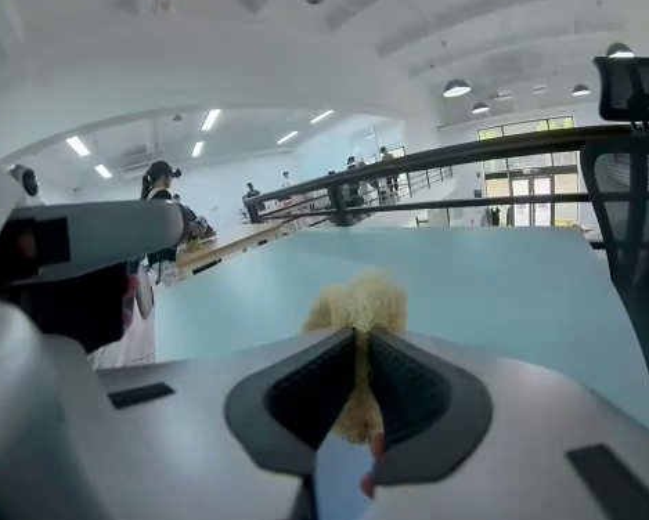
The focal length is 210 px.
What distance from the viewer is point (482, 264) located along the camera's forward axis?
363 millimetres

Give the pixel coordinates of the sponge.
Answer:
(356,300)

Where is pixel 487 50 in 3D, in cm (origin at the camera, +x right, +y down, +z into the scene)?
(335.8, -441.2, 212.7)

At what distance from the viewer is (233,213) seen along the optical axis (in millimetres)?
6244

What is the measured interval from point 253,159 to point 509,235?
279.22 inches

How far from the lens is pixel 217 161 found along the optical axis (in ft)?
18.263

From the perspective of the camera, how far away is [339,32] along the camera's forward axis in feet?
7.522

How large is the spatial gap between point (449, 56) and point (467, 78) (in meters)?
1.034

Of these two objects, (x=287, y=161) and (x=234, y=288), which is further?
(x=287, y=161)

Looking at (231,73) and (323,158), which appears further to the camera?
(323,158)

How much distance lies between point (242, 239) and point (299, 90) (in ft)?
8.148

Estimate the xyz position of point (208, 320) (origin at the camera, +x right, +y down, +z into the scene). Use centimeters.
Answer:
(-28.1, 15.0, 48.9)

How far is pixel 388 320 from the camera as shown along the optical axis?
110 mm

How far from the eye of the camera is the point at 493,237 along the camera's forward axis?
0.443 metres

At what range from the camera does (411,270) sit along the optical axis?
446 mm

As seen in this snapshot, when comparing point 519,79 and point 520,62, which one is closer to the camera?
point 520,62

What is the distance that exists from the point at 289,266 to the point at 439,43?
206.94 inches

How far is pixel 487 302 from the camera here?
0.275 m
